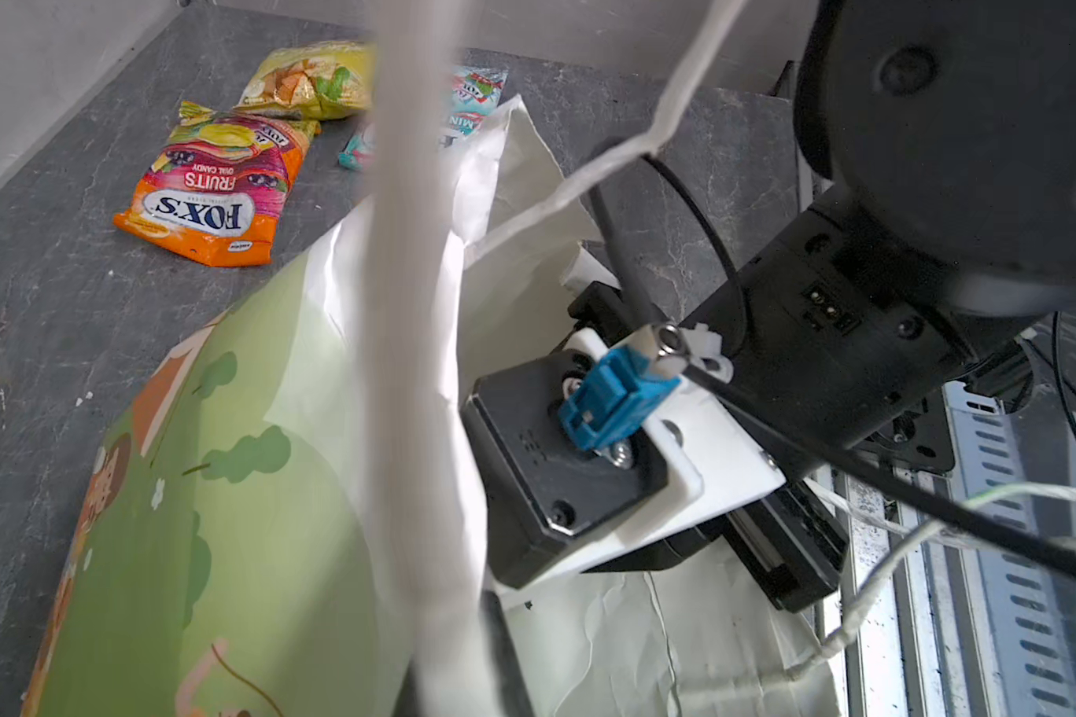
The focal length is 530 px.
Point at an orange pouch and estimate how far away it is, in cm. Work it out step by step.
Location: (210, 193)
Edges: (186, 256), (237, 114)
Apparent size = sqrt((237 - 186)^2 + (256 - 114)^2) = 151 px
Actual size ≈ 13.1 cm
Depth = focal length * actual size / apparent size = 530 * 13.1 / 151 = 46.0 cm
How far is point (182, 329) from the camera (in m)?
0.406
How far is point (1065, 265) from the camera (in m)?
0.067
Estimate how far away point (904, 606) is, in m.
0.298
